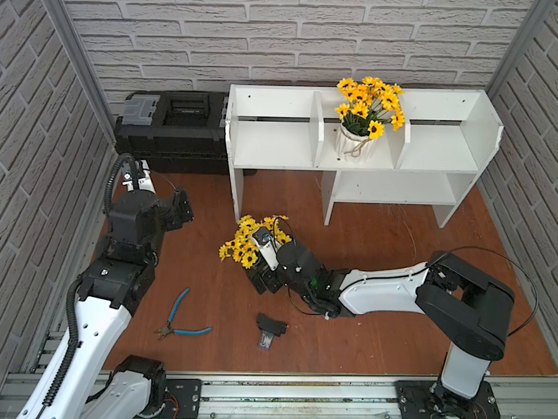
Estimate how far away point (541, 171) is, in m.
0.919
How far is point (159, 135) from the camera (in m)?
1.016
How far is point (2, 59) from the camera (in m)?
0.744
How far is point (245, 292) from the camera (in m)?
0.905
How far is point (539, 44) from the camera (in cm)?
93.5
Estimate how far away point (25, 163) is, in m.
0.822
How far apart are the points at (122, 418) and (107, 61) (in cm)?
90.2
